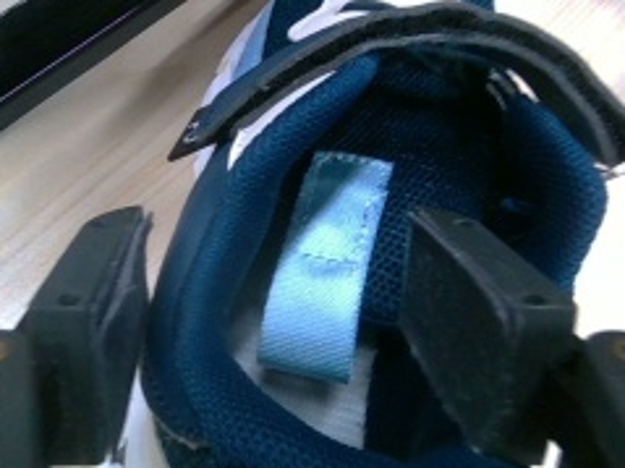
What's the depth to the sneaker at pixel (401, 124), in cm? Depth: 14.4cm.
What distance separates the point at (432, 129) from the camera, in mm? Somewhere near 143mm.
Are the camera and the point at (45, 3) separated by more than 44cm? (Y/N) N
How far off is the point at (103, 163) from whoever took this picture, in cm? Around 17.6cm.
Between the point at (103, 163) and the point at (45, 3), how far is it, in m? 0.060m
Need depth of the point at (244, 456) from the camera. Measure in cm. I'd estimate 8.7cm.
